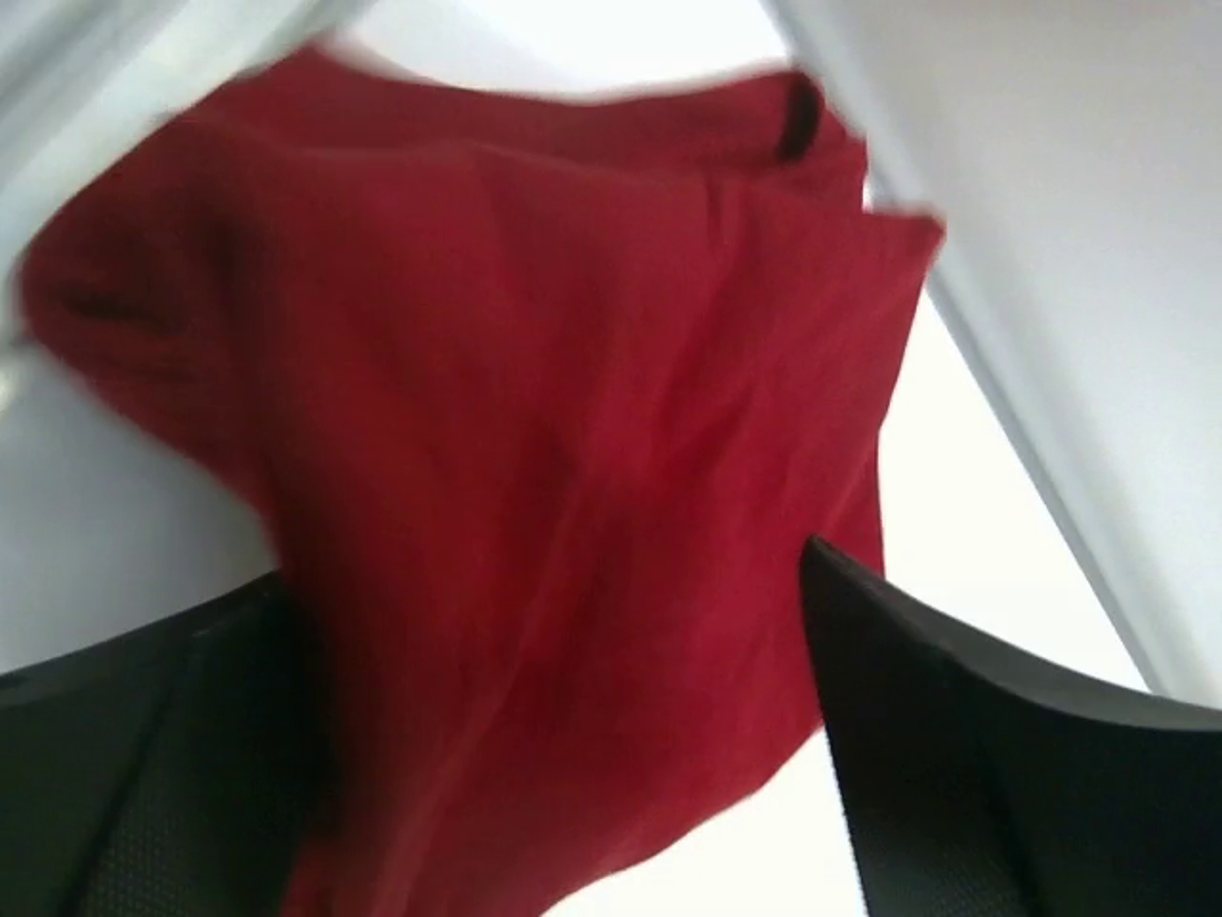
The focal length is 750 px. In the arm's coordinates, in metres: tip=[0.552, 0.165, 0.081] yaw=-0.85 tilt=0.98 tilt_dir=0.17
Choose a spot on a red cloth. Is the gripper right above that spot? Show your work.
Red cloth: pixel (541, 371)
Going straight down, the gripper lands at: (448, 512)
Error right in the image: about -0.004 m
Error up in the image: about 0.035 m
Image right, in the arm's axes = (cos(yaw), sin(yaw)) = (cos(-0.85), sin(-0.85)) = (0.660, -0.751)
Image up, in the arm's axes = (-sin(yaw), cos(yaw)) = (0.751, 0.660)
Move = error right * image right + error up * image up = -0.004 * (0.660, -0.751) + 0.035 * (0.751, 0.660) = (0.024, 0.026) m
Target = tip + move = (0.552, 0.165) + (0.024, 0.026) = (0.576, 0.191) m
Length of the move = sqrt(0.024^2 + 0.026^2) = 0.035 m
Lined up (within 0.02 m)? 0.035 >= 0.02, so no
